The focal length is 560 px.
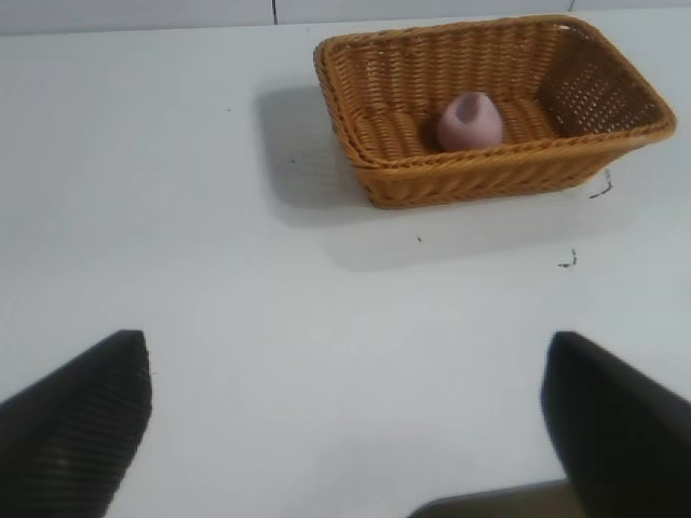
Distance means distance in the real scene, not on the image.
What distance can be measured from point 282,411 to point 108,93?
1.198ft

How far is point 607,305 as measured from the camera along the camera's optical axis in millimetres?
414

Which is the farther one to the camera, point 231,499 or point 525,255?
point 525,255

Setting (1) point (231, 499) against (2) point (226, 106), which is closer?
(1) point (231, 499)

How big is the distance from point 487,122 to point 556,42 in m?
0.126

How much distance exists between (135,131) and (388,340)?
30.3 centimetres

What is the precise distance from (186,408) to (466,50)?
1.242 ft

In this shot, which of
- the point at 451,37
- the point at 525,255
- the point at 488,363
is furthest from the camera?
the point at 451,37

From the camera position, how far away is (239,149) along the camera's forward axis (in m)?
0.501

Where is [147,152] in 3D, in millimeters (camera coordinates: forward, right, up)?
(490, -179, 81)

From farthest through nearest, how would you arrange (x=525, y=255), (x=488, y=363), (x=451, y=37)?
(x=451, y=37)
(x=525, y=255)
(x=488, y=363)

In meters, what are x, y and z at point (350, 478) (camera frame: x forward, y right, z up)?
(0.330, -0.001, -0.138)

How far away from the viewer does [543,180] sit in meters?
0.453

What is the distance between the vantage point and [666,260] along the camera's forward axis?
442 millimetres

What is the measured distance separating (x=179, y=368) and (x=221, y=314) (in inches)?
1.83

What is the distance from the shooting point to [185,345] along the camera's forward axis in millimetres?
377

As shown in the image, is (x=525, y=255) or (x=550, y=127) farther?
(x=550, y=127)

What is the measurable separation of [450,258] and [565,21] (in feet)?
0.824

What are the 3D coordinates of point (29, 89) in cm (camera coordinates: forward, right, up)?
(53.6, -30.7, 14.9)

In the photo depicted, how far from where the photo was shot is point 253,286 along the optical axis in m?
0.409

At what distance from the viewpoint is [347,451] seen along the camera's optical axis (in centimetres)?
33.9

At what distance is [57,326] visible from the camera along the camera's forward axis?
1.250 ft

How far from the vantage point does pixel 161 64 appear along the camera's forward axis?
1.885 ft
